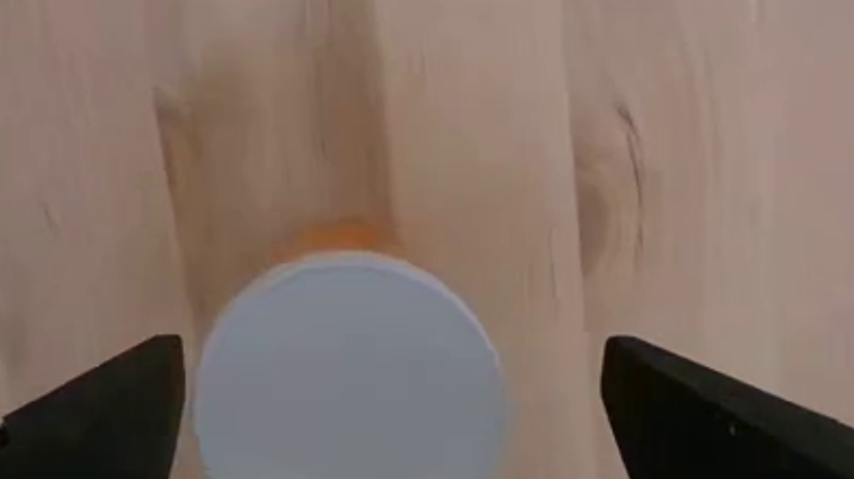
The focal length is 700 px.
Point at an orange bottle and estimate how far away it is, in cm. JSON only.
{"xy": [350, 398], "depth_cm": 9.8}
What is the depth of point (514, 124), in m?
0.156
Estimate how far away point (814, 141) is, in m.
0.159
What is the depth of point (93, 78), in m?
0.152
